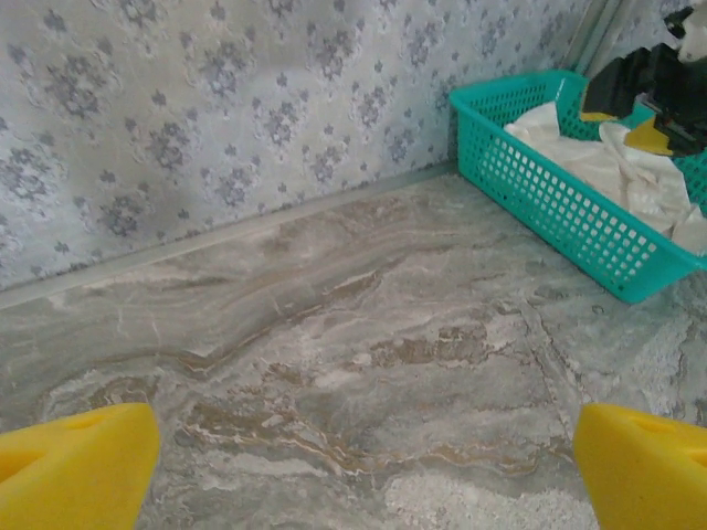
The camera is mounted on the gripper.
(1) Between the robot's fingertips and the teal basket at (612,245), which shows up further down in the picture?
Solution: In the picture, the robot's fingertips appear further down.
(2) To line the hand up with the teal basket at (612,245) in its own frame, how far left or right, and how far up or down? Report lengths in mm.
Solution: Go 255 millimetres right and 100 millimetres down.
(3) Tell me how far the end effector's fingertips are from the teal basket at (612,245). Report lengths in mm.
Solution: Around 438 millimetres, I'd say.
